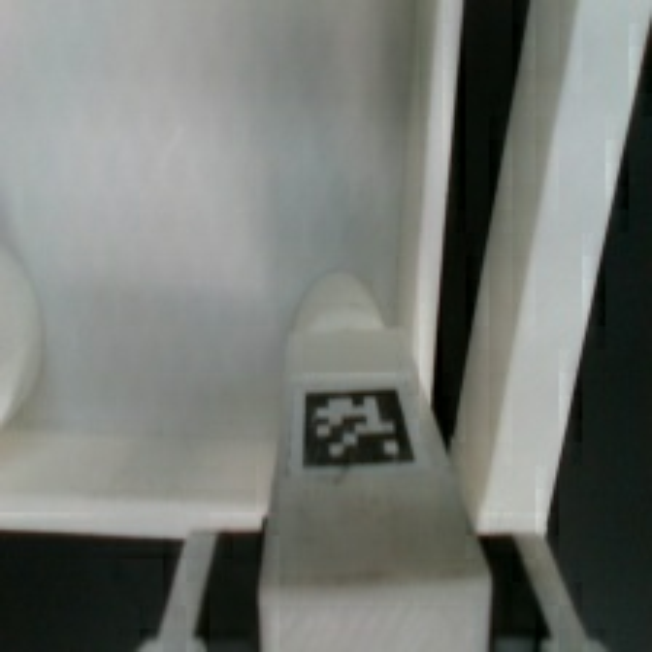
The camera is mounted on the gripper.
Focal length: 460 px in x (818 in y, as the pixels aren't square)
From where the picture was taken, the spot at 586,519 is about 6.8 in away.
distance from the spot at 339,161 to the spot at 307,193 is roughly 0.5 in
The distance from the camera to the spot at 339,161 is 5.8 in.
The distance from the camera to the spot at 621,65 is 4.8 in.
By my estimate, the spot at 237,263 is 5.9 in from the camera.
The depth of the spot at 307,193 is 5.8 in.
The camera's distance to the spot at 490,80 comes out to 5.8 in.
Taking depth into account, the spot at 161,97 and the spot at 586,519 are 6.8 in apart.
